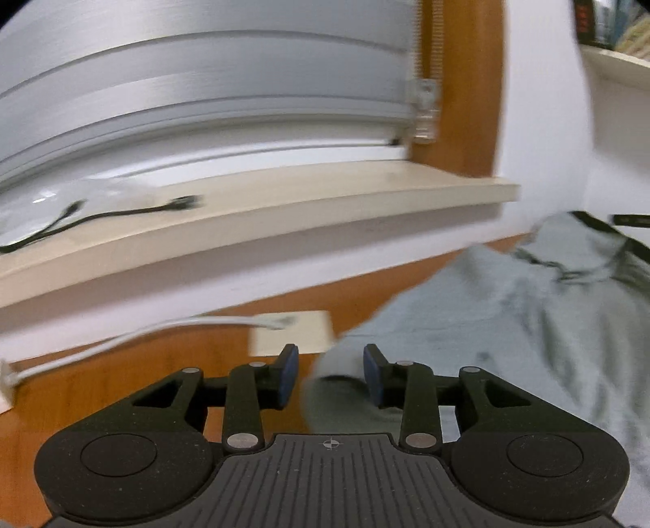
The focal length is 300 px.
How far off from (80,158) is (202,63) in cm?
15.7

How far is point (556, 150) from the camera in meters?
0.457

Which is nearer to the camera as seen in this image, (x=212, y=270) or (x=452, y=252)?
(x=212, y=270)

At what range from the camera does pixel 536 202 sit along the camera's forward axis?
0.493m

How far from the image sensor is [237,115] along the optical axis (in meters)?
0.269

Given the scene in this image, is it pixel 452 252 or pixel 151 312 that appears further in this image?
pixel 452 252

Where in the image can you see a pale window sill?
(284,203)

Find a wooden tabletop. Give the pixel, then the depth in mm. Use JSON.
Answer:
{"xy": [81, 390], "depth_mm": 186}

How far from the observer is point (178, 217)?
203 millimetres

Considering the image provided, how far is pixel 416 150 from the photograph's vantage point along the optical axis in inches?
15.43

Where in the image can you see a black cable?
(128, 213)

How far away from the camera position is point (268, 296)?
1.022 ft

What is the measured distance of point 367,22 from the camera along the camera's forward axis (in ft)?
0.893

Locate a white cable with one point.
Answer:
(122, 337)

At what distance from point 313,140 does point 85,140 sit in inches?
10.37

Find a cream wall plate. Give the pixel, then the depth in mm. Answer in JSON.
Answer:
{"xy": [293, 333], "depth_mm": 268}

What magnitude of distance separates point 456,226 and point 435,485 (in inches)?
15.96

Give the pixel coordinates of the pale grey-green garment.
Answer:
(508,333)

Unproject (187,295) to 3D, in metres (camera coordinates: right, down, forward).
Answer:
(-0.133, 0.019, 0.268)

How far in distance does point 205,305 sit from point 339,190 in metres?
0.168

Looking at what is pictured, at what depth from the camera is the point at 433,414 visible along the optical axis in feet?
0.227

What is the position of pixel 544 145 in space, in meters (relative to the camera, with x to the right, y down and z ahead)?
(0.411, -0.248, 0.430)
